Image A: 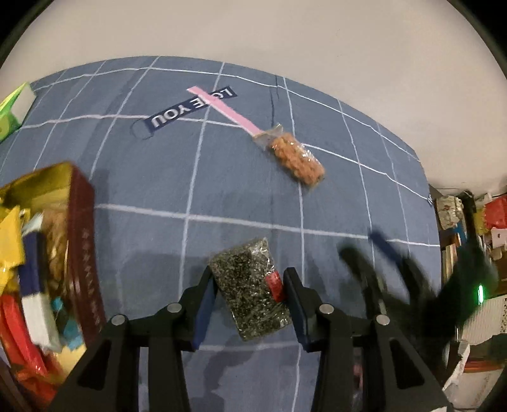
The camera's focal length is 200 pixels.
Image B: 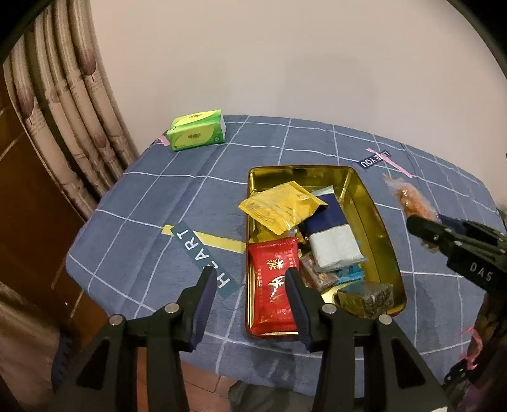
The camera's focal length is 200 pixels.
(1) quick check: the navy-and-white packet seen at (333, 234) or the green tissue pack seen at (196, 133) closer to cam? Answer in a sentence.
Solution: Looking at the navy-and-white packet seen at (333, 234) and the green tissue pack seen at (196, 133), what sits nearer the lens is the navy-and-white packet.
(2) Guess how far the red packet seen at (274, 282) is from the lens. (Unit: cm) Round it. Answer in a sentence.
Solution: From the lens, the red packet seen at (274, 282) is about 20 centimetres away.
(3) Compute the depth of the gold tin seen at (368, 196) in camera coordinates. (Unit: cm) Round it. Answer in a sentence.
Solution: The gold tin seen at (368, 196) is at a depth of 24 centimetres.
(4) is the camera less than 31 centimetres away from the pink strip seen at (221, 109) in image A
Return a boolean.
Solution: True
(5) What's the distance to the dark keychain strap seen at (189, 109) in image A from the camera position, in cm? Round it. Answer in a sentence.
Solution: The camera sees the dark keychain strap seen at (189, 109) in image A at a depth of 22 centimetres.
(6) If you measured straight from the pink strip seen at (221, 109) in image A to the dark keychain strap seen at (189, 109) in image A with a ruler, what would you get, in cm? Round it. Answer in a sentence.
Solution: The dark keychain strap seen at (189, 109) in image A lies at a distance from the pink strip seen at (221, 109) in image A of about 4 centimetres.
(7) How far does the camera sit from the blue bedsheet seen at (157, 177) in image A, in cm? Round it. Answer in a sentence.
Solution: The blue bedsheet seen at (157, 177) in image A is at a depth of 18 centimetres.
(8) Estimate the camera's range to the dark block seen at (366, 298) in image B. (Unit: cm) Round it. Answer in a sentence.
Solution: Relative to the camera, the dark block seen at (366, 298) in image B sits at a depth of 15 centimetres.
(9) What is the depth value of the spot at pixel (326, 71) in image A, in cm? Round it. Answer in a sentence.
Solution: The spot at pixel (326, 71) in image A lies at roughly 27 centimetres from the camera.
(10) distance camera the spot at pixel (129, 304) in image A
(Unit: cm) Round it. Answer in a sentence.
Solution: The range from the camera to the spot at pixel (129, 304) in image A is 14 centimetres.
